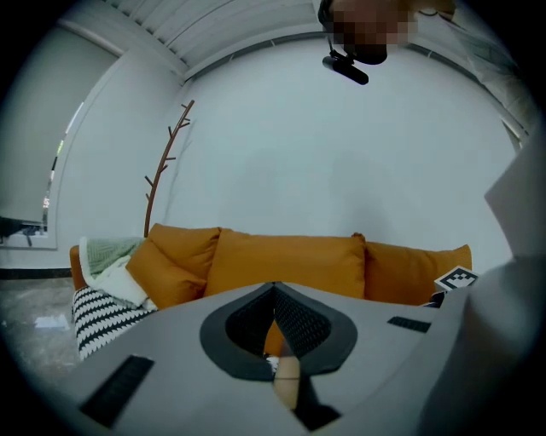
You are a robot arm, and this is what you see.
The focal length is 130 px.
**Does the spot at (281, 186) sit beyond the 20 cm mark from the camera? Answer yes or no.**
yes

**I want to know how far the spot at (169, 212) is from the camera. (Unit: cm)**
Depth: 89.3 cm.

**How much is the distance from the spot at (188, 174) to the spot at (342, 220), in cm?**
That's roughly 103.0 cm.

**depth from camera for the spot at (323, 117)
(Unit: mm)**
Maybe 549 mm.

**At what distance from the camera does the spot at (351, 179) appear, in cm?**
Maybe 49.5 cm.

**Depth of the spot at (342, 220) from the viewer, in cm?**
The depth is 49.9 cm.

